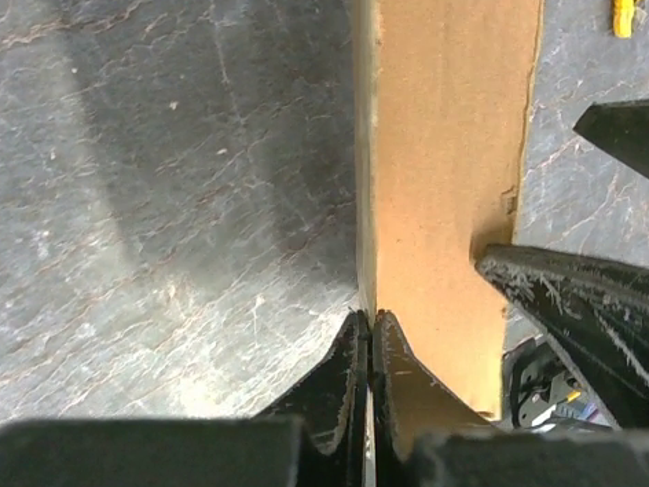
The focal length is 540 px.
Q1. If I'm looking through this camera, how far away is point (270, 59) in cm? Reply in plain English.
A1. Looks like 22 cm.

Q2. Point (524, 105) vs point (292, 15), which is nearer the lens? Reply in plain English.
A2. Point (524, 105) is closest.

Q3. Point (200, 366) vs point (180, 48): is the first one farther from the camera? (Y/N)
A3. Y.

